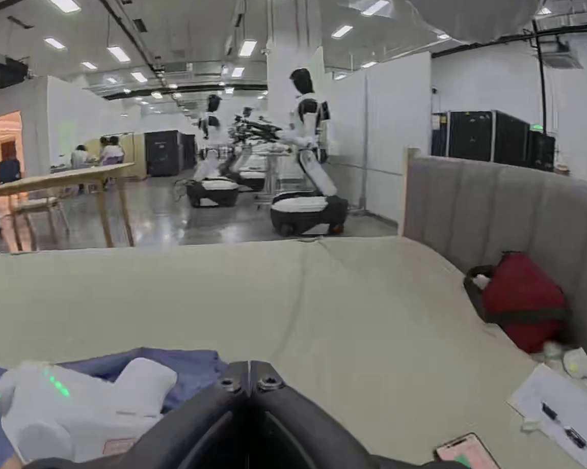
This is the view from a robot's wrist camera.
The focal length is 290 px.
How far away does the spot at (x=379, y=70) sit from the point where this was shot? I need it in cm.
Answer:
Roughly 280.9 centimeters.
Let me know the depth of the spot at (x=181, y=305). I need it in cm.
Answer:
Roughly 63.5 centimeters.
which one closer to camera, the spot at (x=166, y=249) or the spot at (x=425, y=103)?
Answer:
The spot at (x=166, y=249).
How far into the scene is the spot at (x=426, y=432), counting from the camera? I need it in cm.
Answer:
Roughly 32.4 centimeters.
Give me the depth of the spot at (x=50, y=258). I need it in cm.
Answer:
Roughly 85.5 centimeters.
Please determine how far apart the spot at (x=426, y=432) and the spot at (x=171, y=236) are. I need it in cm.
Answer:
Roughly 272.4 centimeters.
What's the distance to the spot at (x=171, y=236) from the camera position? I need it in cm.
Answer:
Roughly 265.6 centimeters.
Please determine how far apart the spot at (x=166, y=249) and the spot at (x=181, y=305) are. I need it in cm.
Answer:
Roughly 43.5 centimeters.
